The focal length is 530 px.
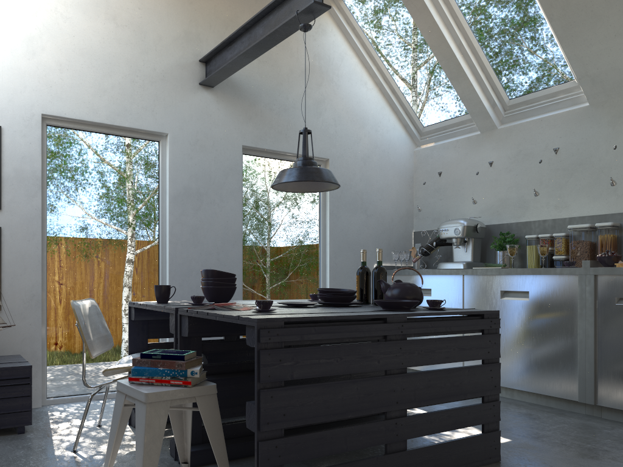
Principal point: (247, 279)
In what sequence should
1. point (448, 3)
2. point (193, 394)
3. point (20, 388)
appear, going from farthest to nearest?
point (448, 3) → point (20, 388) → point (193, 394)

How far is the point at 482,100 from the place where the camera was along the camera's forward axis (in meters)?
4.80

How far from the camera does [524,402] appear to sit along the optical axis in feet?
13.6

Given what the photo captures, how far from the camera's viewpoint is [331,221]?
520 cm

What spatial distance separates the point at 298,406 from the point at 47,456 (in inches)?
58.4

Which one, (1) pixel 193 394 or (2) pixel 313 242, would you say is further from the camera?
(2) pixel 313 242

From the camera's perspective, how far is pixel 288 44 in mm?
4947

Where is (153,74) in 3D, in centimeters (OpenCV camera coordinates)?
(-72, -164, 428)

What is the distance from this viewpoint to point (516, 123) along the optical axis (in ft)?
15.6

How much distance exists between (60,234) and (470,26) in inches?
151

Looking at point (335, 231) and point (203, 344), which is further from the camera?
point (335, 231)

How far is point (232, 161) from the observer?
4.64 meters

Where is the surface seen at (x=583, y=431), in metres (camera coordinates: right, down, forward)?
(2.13, 0.97, 3.38)

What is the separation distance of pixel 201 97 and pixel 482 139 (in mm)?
2686

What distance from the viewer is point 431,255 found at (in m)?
5.19

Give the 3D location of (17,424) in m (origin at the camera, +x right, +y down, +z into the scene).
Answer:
(-1.37, 0.87, 3.18)

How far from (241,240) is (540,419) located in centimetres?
264

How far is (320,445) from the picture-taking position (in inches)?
86.5

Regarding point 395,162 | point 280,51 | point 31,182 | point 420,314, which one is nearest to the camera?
point 420,314

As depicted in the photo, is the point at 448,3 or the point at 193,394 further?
the point at 448,3

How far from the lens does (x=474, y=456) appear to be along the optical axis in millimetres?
2693

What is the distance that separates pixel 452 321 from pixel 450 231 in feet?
8.35

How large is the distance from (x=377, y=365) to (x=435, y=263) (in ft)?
11.5
